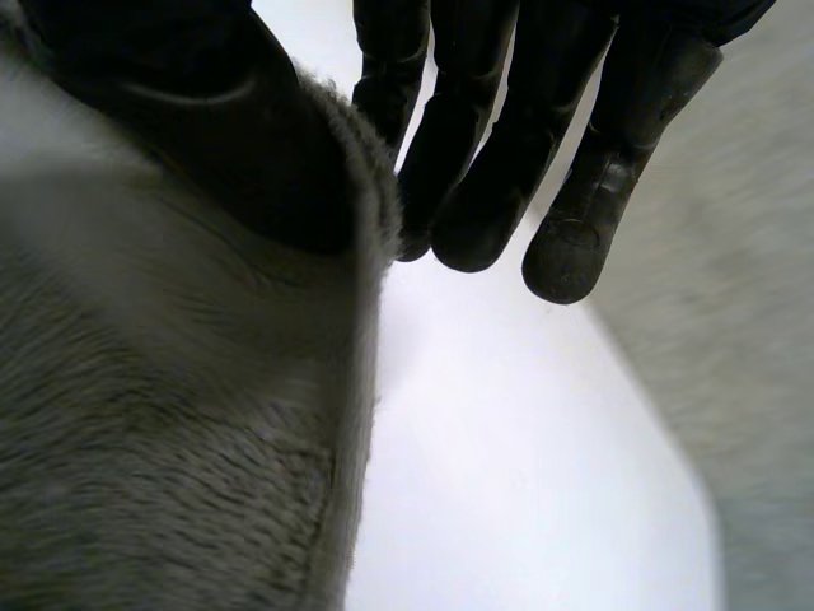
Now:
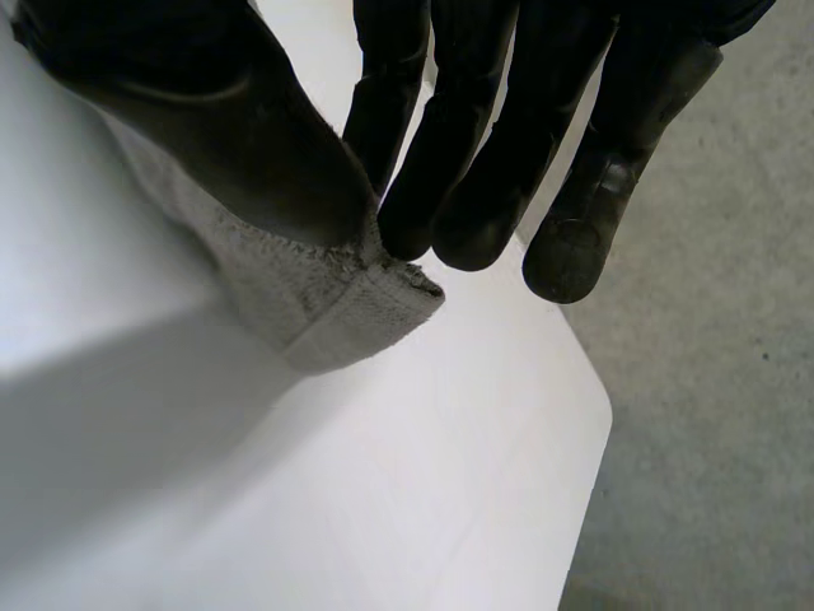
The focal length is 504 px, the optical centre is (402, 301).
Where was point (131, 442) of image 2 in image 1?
out of view
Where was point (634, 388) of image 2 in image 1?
[735, 479]
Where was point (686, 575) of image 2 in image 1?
out of view
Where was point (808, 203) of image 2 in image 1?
out of view
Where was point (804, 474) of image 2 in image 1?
out of view
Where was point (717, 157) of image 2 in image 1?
out of view
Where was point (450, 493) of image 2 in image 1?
out of view
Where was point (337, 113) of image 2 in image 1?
hidden
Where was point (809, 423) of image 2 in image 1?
out of view
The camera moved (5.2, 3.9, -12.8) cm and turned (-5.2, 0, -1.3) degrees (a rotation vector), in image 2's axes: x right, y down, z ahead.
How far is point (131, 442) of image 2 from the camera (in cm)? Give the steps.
Same point in image 1: out of view, so can't triangulate
Estimated depth ≈ 24.2 cm
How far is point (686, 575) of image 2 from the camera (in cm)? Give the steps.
Same point in image 1: out of view, so can't triangulate
Estimated depth ≈ 79.4 cm
